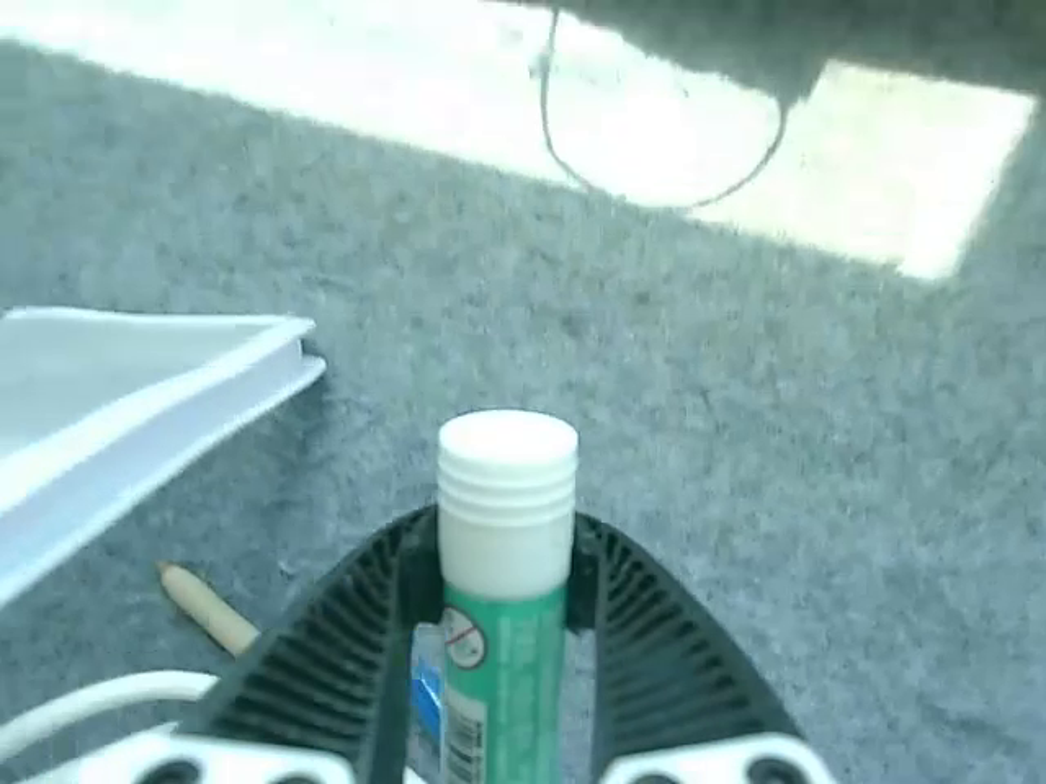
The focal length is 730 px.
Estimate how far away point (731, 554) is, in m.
0.252
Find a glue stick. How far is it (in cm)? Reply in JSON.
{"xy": [507, 461], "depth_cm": 11.1}
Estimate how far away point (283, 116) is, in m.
0.307
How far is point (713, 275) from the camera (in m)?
0.276
